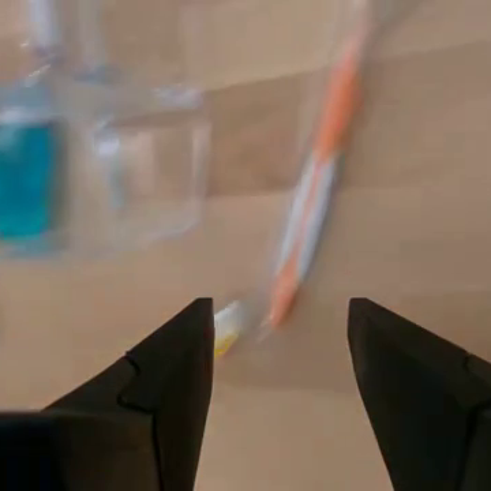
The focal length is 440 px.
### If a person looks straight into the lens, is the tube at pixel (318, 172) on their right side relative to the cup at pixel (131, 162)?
No

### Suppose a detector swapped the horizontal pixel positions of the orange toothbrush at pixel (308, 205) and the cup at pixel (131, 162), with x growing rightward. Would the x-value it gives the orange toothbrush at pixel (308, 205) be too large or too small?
Too small

